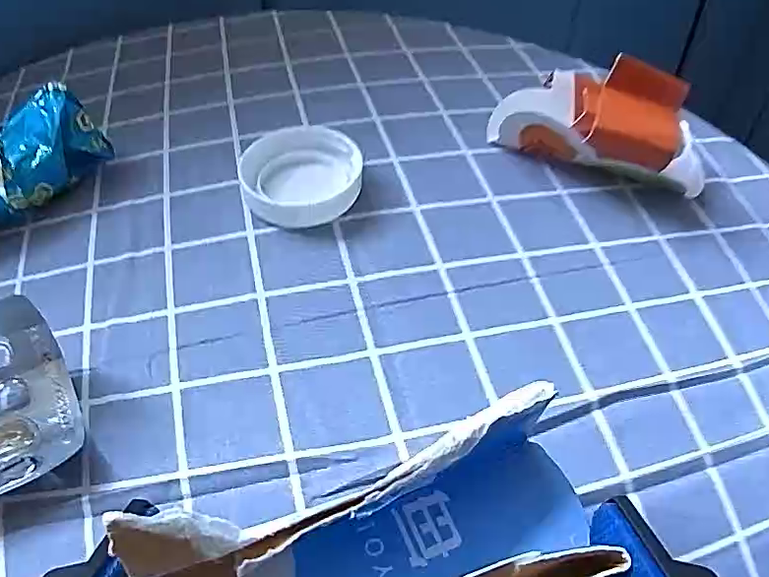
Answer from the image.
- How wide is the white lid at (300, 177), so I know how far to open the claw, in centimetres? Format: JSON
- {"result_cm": 3.9}
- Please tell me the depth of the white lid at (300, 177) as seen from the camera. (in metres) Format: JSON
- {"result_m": 0.194}
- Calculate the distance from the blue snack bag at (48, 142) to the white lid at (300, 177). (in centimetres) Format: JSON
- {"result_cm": 8.8}
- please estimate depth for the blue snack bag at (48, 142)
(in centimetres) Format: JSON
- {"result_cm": 17.4}
